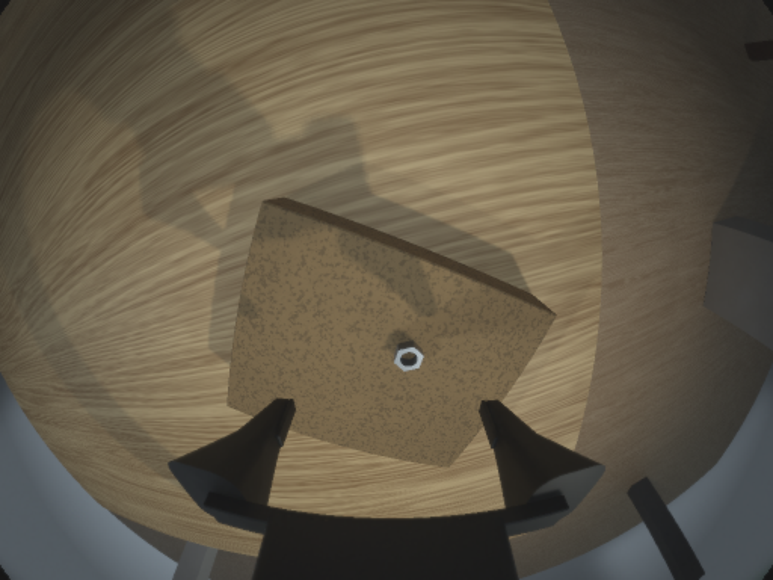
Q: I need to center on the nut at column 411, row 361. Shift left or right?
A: right
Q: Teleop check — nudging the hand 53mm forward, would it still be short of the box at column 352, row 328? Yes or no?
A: No.
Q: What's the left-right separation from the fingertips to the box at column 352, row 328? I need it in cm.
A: left 1.7
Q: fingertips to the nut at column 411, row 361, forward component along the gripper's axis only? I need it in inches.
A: 1.3
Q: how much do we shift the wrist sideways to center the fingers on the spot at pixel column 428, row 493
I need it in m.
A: right 0.041
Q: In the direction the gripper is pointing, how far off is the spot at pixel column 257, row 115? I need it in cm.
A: 6.8
